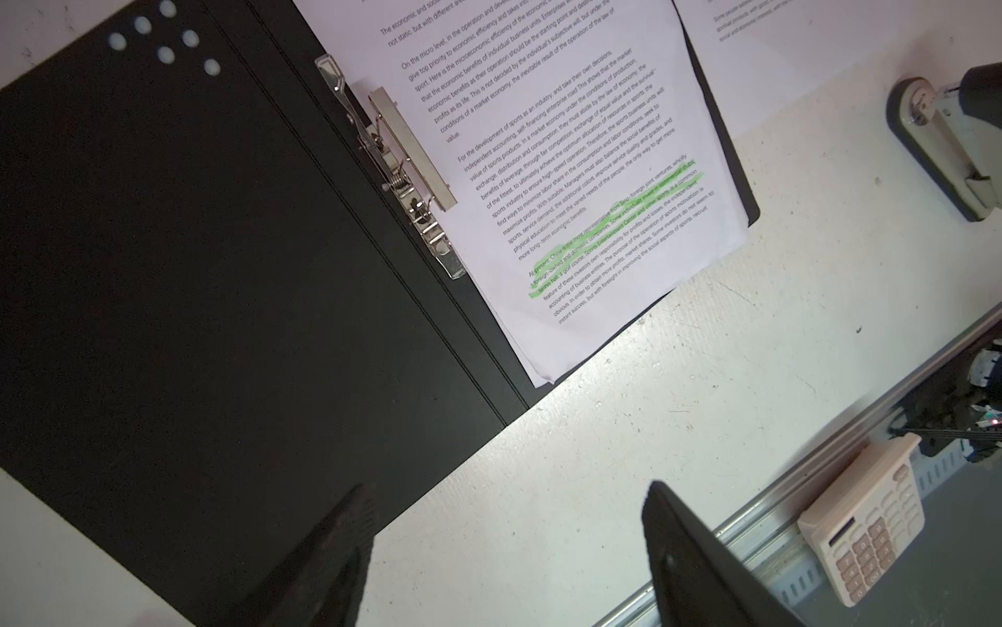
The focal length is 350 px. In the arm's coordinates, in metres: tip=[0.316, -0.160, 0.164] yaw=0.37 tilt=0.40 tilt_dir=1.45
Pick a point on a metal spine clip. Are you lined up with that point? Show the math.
Metal spine clip: pixel (373, 142)
Going straight down, the gripper lands at: (454, 363)
Error right in the image: about -0.047 m
Error up in the image: about 0.130 m
Image right, in the arm's axes = (cos(yaw), sin(yaw)) = (cos(0.37), sin(0.37)) = (0.932, 0.362)
Image up, in the arm's axes = (-sin(yaw), cos(yaw)) = (-0.362, 0.932)
Move = error right * image right + error up * image up = -0.047 * (0.932, 0.362) + 0.130 * (-0.362, 0.932) = (-0.091, 0.104) m
Target = tip + move = (0.316, -0.160) + (-0.091, 0.104) = (0.225, -0.056) m
Distance to move = sqrt((-0.091)^2 + 0.104^2) = 0.138 m
Lined up (within 0.02 m)? 0.138 >= 0.02, so no
